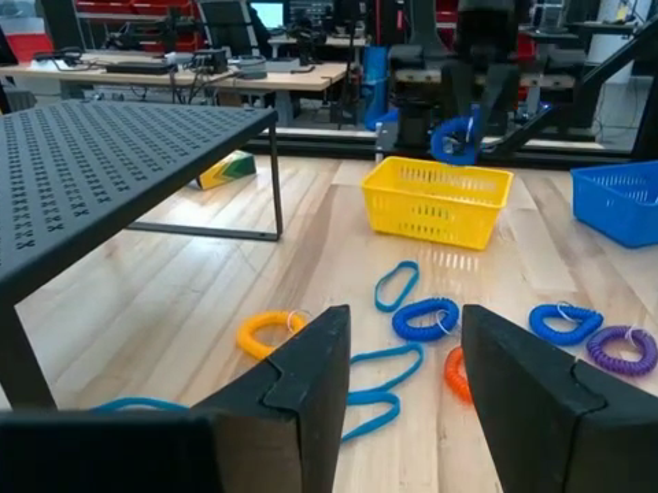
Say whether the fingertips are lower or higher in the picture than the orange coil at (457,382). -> The fingertips are higher in the picture.
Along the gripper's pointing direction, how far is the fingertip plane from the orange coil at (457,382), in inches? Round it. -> Roughly 6 in ahead of the tips.
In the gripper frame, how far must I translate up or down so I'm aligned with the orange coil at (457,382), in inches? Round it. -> Shift 5 in down.
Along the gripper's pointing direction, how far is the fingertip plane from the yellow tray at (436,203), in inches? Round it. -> Roughly 13 in ahead of the tips.
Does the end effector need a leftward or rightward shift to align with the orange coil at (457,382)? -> Right, I think.
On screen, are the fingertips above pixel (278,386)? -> Yes.
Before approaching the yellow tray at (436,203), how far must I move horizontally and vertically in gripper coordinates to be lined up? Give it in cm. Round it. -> It's 6 cm to the right and 5 cm down.
